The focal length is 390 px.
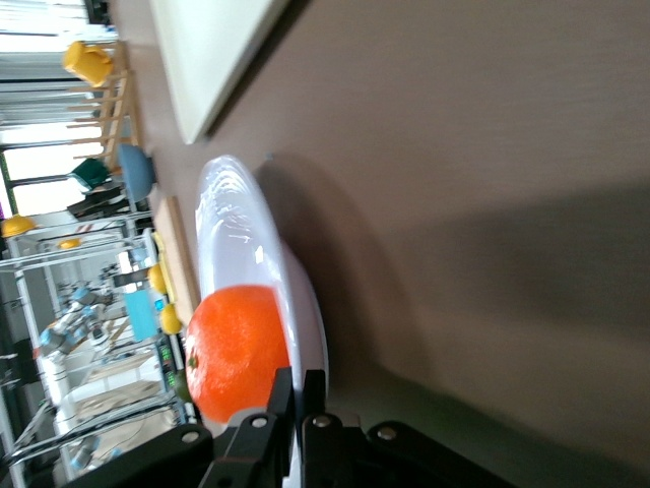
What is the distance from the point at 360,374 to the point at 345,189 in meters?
0.088

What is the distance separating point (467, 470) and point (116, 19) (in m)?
1.065

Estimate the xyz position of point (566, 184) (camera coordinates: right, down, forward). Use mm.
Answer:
(51, -13, 84)

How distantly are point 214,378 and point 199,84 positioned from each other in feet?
0.815

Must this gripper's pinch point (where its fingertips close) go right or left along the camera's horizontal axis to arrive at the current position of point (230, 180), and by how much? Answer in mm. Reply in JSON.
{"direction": "left", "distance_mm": 42}

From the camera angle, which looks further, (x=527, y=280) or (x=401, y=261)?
(x=401, y=261)

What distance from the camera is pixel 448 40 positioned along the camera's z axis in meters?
0.103

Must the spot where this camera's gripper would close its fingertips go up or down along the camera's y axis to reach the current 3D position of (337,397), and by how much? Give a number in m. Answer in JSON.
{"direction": "down", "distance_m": 0.024}

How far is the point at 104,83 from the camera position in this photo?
891 mm

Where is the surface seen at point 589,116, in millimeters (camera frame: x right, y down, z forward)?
(52, -26, 77)

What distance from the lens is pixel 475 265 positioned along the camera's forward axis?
4.37 inches

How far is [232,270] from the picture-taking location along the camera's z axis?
0.273 meters

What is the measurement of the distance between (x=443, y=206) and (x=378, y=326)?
66 millimetres

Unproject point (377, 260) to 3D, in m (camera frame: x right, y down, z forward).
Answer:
(0.019, 0.006, 0.154)

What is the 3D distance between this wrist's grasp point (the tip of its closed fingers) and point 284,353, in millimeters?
16

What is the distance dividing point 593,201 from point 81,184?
1.109m

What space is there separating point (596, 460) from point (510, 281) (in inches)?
1.76

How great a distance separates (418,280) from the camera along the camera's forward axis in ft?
0.441

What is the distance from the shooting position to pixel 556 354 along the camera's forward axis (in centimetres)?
9.4

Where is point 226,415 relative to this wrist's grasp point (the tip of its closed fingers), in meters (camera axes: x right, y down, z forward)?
(-0.032, 0.013, 0.004)

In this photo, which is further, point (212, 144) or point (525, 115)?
point (212, 144)

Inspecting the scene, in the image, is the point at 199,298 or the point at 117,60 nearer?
the point at 199,298

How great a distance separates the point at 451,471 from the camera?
0.093 metres

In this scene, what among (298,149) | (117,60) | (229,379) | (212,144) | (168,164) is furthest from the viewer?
(117,60)

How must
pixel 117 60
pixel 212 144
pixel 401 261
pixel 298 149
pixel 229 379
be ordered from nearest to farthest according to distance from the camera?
pixel 401 261, pixel 229 379, pixel 298 149, pixel 212 144, pixel 117 60

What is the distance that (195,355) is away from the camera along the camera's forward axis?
0.180m

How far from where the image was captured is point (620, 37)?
0.230 feet
